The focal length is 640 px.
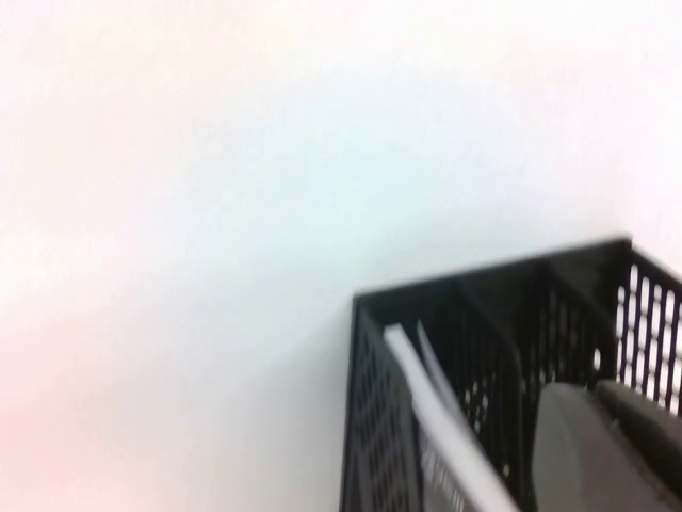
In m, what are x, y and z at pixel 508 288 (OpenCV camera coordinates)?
(0.143, 0.020, 0.538)

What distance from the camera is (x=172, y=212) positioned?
41.7 cm

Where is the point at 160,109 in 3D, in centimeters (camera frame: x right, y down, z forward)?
(-10.6, -9.3, 38.8)

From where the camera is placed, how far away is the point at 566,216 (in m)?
0.53

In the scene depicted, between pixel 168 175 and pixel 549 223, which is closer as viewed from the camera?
pixel 168 175

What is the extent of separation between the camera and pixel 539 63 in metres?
0.45

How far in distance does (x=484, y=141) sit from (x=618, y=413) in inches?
15.64

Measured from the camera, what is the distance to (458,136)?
46.3 centimetres

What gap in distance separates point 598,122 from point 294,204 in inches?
9.58

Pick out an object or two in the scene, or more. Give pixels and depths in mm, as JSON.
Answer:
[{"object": "stand", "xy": [490, 289], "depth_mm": 532}]

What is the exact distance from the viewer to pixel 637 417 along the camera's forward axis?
0.10 meters

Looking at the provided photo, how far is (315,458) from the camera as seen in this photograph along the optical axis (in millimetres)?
592

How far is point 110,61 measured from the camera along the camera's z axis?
0.37m

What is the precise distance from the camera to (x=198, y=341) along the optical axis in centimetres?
47.7

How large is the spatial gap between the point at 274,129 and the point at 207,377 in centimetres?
20.2

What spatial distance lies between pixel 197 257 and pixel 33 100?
137 mm

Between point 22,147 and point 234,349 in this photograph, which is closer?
point 22,147

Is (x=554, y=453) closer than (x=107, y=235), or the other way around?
(x=554, y=453)
